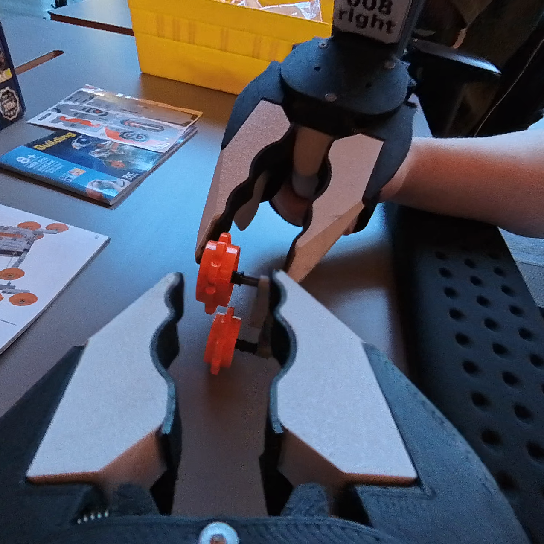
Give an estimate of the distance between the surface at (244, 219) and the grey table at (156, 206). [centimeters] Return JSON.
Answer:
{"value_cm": 12.1}
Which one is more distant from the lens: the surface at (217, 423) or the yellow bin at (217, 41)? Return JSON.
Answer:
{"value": "yellow bin at (217, 41)"}
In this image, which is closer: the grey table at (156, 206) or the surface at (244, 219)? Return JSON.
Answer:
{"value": "surface at (244, 219)"}
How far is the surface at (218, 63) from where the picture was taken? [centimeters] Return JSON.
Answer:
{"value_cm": 51.0}
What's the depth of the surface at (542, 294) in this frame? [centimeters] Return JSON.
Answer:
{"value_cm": 49.0}
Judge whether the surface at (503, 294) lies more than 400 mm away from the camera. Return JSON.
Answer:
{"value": false}
